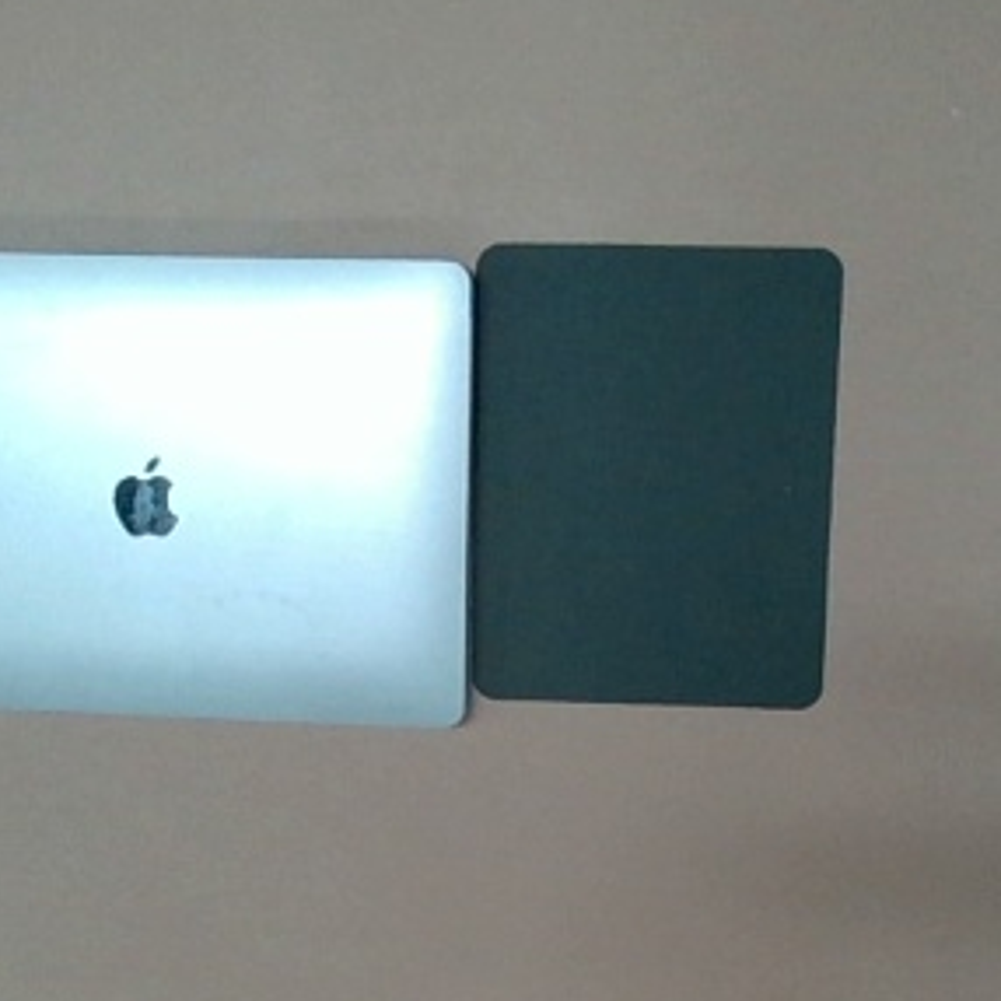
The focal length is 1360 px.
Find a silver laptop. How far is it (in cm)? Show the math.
Position in the image: (162, 488)
Edge pixels: (138, 711), (145, 256)
Apparent span = sqrt((145 - 138)^2 + (711 - 256)^2) = 455 px
Real span ≈ 21.0 cm
Distance = focal length * real span / apparent span = 1360 * 21.0 / 455 = 62.8 cm
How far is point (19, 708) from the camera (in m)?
0.652
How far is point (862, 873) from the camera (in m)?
0.652
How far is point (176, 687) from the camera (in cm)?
64.4
